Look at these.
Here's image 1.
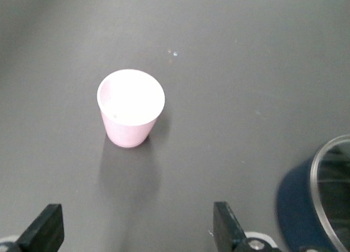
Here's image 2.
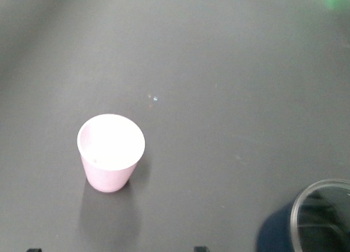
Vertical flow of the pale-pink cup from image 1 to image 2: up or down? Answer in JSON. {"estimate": "down"}
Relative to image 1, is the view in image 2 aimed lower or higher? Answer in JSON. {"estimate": "higher"}
